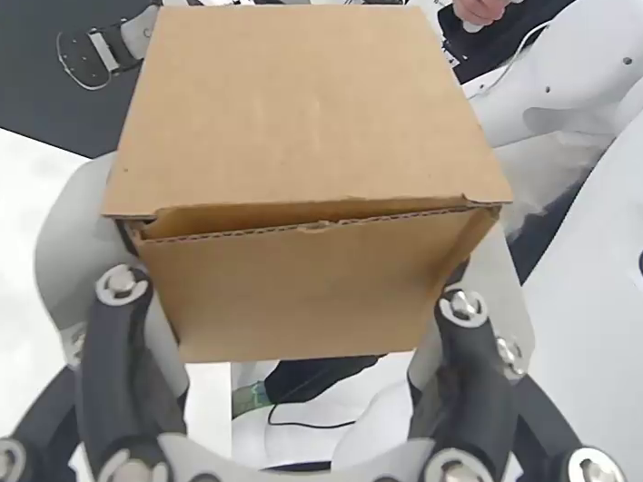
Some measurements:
Let's figure out how wide the small brown corrugated cardboard carton located at (303, 180) is. (Unit: m) Answer in a sentence.
Answer:
The true width of the small brown corrugated cardboard carton located at (303, 180) is 0.079 m.
How far off is the small brown corrugated cardboard carton located at (303, 180) from whoever took this picture (m)? Answer in a sentence.
Answer:
By my estimate, the small brown corrugated cardboard carton located at (303, 180) is 0.084 m from the camera.
